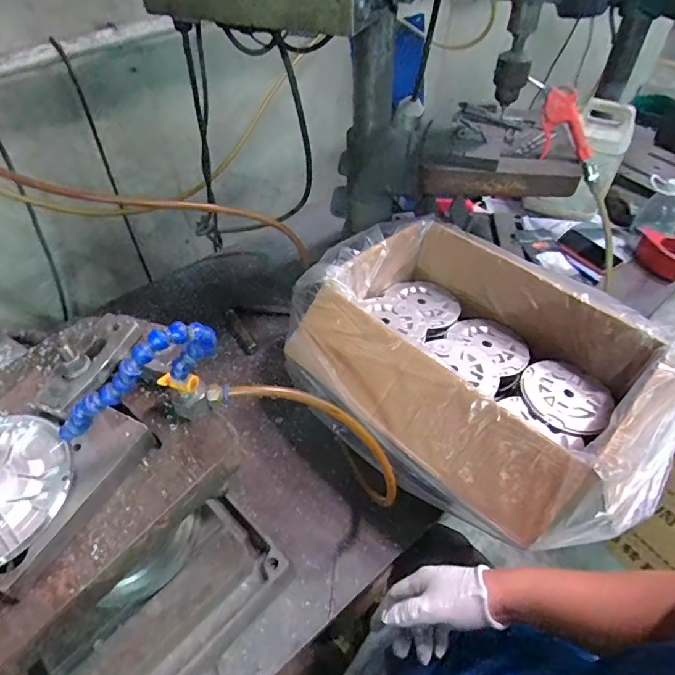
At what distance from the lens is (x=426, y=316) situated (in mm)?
815

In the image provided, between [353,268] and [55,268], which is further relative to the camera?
[55,268]

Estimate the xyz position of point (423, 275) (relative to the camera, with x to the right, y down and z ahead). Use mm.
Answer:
(163, -117, 892)

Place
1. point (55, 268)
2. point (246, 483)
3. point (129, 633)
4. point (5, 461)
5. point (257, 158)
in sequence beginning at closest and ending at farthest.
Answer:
point (5, 461) → point (129, 633) → point (246, 483) → point (55, 268) → point (257, 158)

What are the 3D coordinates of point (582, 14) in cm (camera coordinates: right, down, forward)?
(68.6, -90.6, 132.3)

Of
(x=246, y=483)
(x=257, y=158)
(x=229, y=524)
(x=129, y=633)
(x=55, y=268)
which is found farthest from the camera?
(x=257, y=158)

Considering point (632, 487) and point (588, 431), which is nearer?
point (632, 487)

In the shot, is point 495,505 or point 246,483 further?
point 246,483

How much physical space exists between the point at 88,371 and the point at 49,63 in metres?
0.702

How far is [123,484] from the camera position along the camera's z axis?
1.349 ft

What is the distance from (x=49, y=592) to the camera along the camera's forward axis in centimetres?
35.7

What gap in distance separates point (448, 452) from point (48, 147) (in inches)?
35.42

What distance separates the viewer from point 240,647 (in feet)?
1.950

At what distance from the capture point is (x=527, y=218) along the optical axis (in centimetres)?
109.2

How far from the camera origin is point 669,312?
1.739 meters

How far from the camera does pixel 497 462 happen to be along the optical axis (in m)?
0.558

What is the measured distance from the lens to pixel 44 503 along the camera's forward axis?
1.223 ft

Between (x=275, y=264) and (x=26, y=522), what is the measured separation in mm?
821

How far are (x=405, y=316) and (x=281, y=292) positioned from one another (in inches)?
13.11

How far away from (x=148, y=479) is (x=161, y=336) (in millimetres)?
159

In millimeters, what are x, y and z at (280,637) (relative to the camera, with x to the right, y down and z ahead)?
(-73, 384, 605)

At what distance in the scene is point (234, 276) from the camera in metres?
1.070

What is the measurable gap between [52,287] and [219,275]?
388 mm
